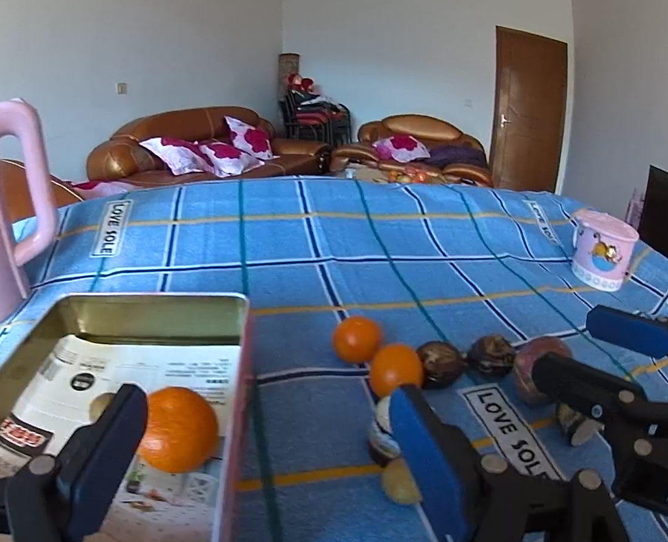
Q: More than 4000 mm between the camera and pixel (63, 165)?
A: no
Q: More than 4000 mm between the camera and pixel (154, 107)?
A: no
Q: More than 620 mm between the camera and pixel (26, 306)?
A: no
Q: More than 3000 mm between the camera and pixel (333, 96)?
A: yes
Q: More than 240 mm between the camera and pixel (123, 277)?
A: yes
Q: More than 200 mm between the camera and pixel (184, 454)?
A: no
